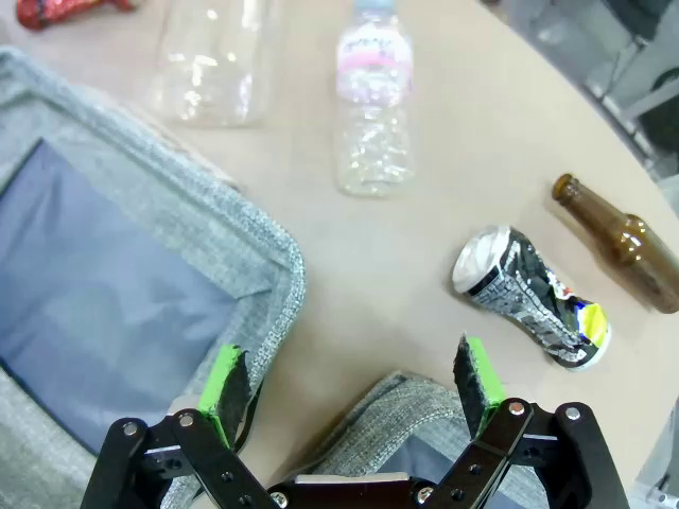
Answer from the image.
Checking: how far is point (199, 145) from my camera right now? Reply in plain English.
Answer: Judging by eye, point (199, 145) is 0.261 m from the camera.
Tell me the distance between the camera and point (190, 266). Reply in plain English.
Answer: From where the picture was taken, point (190, 266) is about 0.245 m away.
Point (481, 158) vs the black can seen at (536, 298): is the first one nearer the camera? (yes/no)
Answer: no
Depth estimate for point (119, 51), please. Reply in plain English.
Answer: The depth of point (119, 51) is 0.257 m.
Depth of point (41, 174) from the viewer? Reply in plain English.
Answer: Point (41, 174) is at a depth of 0.231 m.
How far apart, point to point, are point (436, 395) and the black can seen at (536, 298)? Reply in plain English.
Answer: As the crow flies, point (436, 395) to the black can seen at (536, 298) is 0.091 m.
Where along the depth axis is point (96, 139), counting from the camera? Reply in plain English.
Answer: The distance between the camera and point (96, 139) comes out to 0.235 m.
